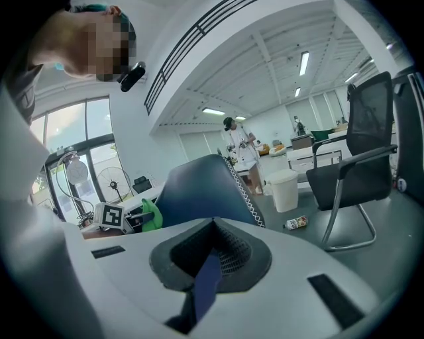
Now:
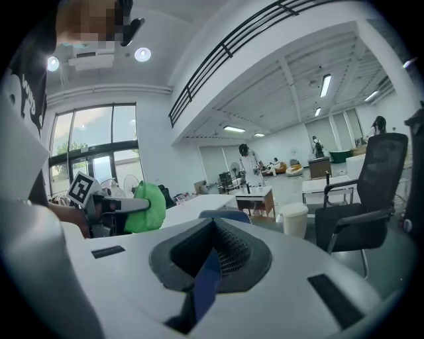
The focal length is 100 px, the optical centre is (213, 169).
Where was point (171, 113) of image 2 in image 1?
[146, 101]
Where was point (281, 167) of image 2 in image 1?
[264, 149]
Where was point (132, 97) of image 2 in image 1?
[105, 90]
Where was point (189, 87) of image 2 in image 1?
[163, 70]
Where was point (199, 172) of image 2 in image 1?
[181, 159]
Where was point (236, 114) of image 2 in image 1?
[214, 95]
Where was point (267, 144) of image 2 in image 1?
[249, 127]
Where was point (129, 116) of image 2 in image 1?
[103, 110]
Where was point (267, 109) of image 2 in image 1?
[246, 90]
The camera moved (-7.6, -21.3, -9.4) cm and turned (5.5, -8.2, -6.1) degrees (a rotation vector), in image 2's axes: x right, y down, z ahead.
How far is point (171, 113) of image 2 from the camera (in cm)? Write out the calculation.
In image 1: (146, 101)
Lens distortion: too large to triangulate
Estimated depth ≈ 357.0 cm
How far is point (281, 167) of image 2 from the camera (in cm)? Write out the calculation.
In image 1: (264, 149)
Lens distortion: too large to triangulate
Estimated depth ≈ 539.2 cm
